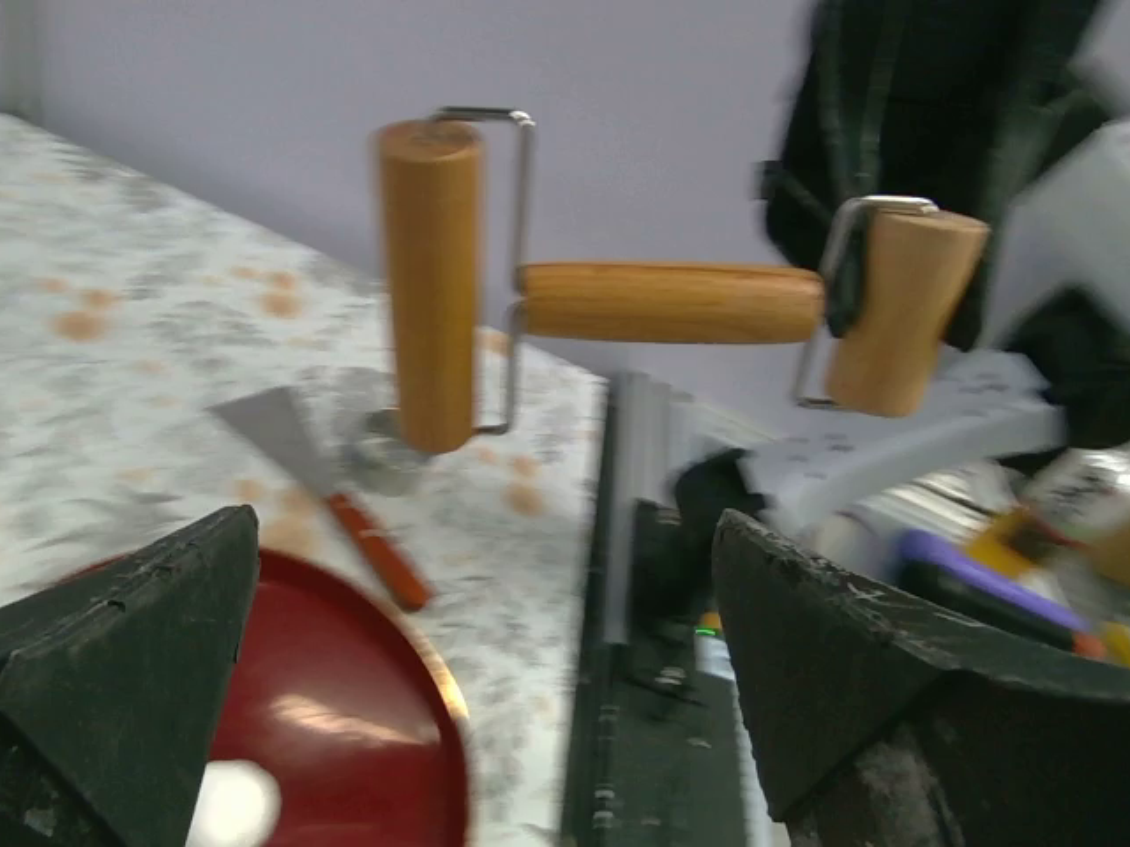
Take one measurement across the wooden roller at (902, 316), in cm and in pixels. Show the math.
Physical size ≈ 6.4 cm
Edges: (874, 414), (933, 214)
Size in the image = sqrt((933 - 874)^2 + (414 - 214)^2) = 209 px
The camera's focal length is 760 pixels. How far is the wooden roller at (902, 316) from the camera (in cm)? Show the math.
Depth = focal length * physical size / size in the image = 760 * 6.4 / 209 = 23.3 cm
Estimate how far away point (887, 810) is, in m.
0.081
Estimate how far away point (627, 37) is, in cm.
67.7
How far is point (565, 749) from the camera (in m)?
0.531
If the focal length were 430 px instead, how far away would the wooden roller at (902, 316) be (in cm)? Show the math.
Depth = focal length * physical size / size in the image = 430 * 6.4 / 209 = 13.2 cm
